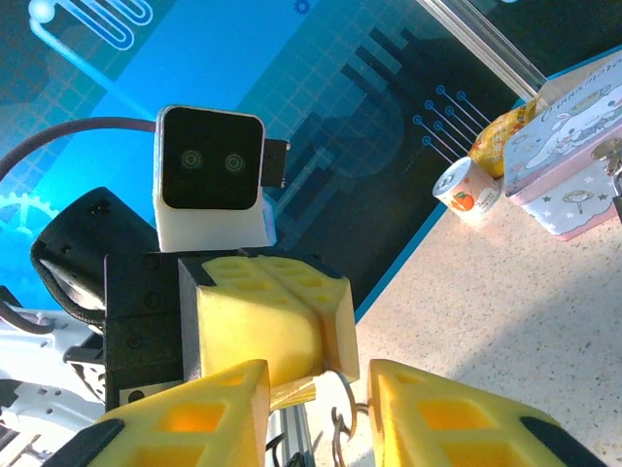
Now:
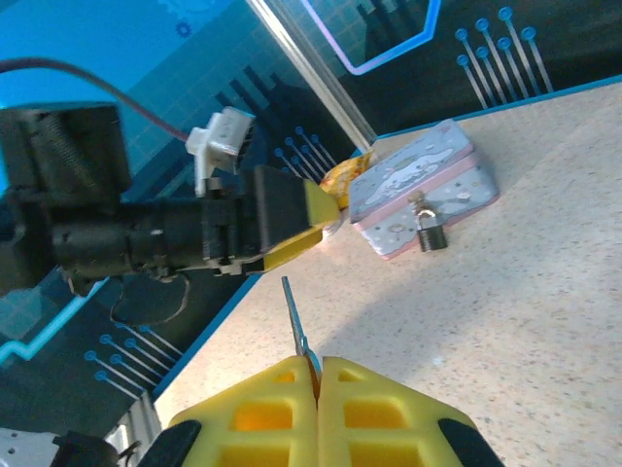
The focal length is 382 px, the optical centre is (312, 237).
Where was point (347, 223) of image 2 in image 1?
[504, 195]
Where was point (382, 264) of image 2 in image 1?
[557, 246]
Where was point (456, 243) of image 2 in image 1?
out of view
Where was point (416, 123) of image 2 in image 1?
[608, 44]
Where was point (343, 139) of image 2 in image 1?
[499, 90]
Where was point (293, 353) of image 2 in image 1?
[439, 358]
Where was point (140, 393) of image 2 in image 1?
hidden
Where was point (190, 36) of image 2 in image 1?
[310, 11]
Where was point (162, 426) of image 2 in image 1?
[308, 418]
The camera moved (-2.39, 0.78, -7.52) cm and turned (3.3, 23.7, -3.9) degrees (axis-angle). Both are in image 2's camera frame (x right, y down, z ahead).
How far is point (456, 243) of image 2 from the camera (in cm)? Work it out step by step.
Match in image 1: out of view, so can't triangulate
Depth by eye ≈ 45.3 cm
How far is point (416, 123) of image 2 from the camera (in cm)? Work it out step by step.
Match in image 1: (608, 44)
Lens distortion: small
Corrected for the turn = (608, 44) rotated by (-3.3, -23.7, 3.9) degrees = (413, 115)
Shift in y = 115 - 123 = -8 px, too small to triangulate
Depth by eye ≈ 80.5 cm
